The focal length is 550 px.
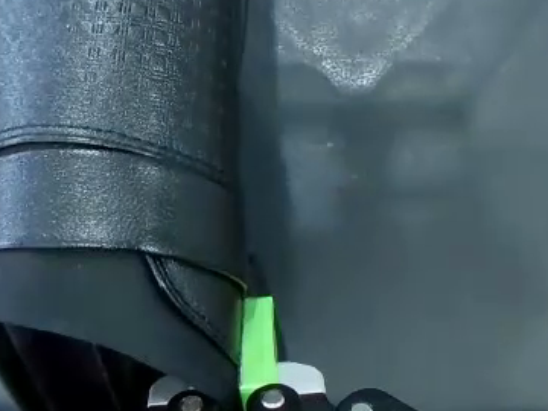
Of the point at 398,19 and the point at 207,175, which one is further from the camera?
the point at 398,19

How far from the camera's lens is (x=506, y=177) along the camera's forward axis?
221mm

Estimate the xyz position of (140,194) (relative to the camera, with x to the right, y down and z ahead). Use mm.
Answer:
(-27, -2, 110)

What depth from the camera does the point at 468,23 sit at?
0.209 m

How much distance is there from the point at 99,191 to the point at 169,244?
18mm

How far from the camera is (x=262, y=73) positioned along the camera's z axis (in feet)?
0.730

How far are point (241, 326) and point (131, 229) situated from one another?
37 millimetres

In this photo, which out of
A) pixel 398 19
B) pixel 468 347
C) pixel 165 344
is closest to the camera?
pixel 165 344

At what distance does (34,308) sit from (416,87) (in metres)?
0.172

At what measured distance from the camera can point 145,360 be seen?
0.099 m

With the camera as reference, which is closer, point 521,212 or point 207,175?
point 207,175

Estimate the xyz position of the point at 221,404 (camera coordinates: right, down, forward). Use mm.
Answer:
(-10, 41, 108)

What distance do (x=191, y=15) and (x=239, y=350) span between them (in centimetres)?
7.9

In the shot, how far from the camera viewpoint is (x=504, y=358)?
238mm

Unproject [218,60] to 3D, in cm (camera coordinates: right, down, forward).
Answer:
(-1.3, -3.6, 13.2)

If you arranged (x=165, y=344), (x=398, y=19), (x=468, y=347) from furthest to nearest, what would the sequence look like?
(x=468, y=347) > (x=398, y=19) > (x=165, y=344)

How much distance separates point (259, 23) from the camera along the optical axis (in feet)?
0.716

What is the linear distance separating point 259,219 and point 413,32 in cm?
10.1

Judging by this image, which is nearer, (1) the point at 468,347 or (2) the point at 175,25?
(2) the point at 175,25

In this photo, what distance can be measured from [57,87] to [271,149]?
12.8cm

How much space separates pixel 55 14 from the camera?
112 millimetres

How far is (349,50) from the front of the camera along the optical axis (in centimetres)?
21.7

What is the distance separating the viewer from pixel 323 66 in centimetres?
21.9
